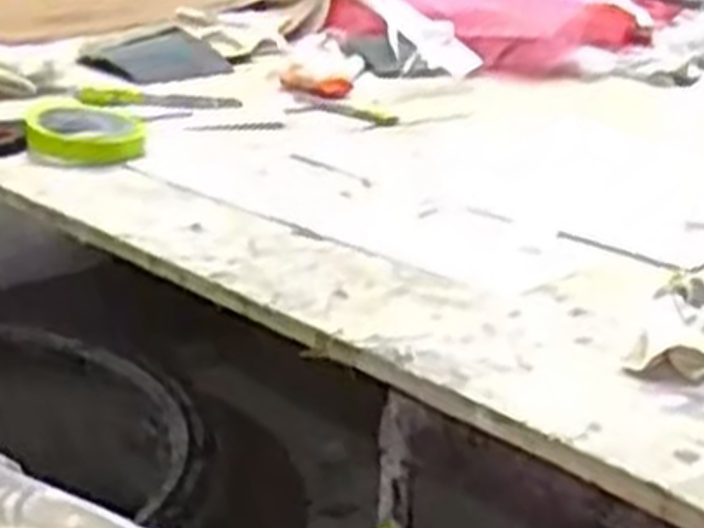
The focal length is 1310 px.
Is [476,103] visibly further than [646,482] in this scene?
Yes

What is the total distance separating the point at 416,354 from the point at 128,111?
0.562 metres

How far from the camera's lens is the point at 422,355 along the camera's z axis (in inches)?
25.19

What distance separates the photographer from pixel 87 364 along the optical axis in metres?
1.368

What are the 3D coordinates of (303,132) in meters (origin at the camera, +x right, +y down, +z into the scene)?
(-0.041, -0.113, 1.124)

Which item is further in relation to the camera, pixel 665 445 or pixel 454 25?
pixel 454 25

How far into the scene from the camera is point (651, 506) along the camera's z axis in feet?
1.723

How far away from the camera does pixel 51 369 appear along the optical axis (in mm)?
1384

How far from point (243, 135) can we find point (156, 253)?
35.1 centimetres

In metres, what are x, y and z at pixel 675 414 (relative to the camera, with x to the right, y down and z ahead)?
(0.145, 0.067, 0.582)

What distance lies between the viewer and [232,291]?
0.722m

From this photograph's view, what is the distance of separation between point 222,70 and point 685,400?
812 millimetres

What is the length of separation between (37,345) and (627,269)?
82.8 centimetres

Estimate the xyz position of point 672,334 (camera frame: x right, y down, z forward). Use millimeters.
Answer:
(157, 35, 635)

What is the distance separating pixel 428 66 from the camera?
133.7 cm

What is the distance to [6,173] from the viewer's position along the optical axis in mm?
939

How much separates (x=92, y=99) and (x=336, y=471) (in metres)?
0.713

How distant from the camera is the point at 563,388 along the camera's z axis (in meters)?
0.598

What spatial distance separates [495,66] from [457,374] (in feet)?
2.711

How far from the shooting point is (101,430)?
1.382 m
